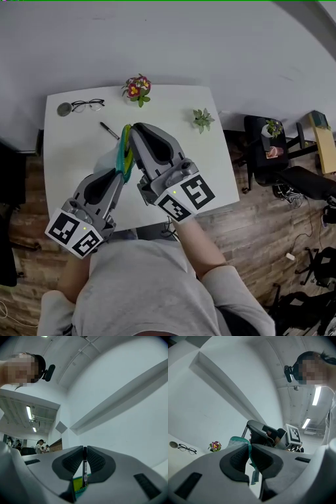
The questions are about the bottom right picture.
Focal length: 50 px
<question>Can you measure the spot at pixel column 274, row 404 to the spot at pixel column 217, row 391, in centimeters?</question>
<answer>Straight line: 154.6 cm.</answer>
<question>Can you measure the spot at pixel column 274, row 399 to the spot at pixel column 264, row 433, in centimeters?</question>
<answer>Straight line: 166.6 cm.</answer>
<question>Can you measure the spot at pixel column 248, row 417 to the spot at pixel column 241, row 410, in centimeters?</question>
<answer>Straight line: 20.2 cm.</answer>
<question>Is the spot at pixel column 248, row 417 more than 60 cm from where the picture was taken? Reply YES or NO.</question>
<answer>YES.</answer>
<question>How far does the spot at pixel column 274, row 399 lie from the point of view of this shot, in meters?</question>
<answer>Maybe 1.474 m.</answer>
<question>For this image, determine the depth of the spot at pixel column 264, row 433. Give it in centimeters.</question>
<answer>Roughly 14.1 cm.</answer>
